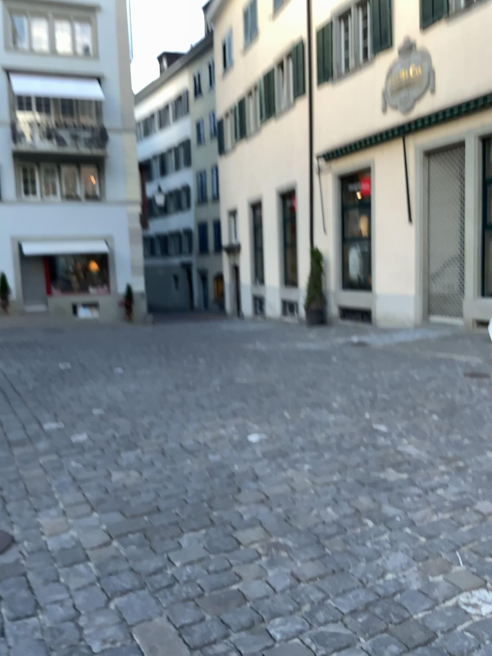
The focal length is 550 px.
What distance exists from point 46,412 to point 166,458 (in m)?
1.62

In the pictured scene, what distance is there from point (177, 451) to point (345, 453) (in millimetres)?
1144

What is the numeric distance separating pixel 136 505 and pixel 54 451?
1137 millimetres

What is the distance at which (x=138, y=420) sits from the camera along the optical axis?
4469 mm

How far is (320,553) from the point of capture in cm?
243

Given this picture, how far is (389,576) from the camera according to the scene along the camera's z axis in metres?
2.24

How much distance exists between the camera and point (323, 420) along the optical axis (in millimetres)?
4453

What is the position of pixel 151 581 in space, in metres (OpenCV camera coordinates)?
(-0.38, 1.05, 2.23)

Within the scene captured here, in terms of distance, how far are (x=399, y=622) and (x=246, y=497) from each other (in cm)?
120

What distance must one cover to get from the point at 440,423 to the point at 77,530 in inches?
113

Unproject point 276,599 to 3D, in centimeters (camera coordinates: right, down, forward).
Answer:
(12, 106, 210)

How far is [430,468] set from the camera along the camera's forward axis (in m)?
3.39

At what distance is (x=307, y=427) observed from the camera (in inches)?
168

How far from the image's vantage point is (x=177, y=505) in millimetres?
2928

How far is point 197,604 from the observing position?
2.07m

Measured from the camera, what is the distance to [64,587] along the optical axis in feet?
7.25

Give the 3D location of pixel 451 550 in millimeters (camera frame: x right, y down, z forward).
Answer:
(903, 1008, 2416)
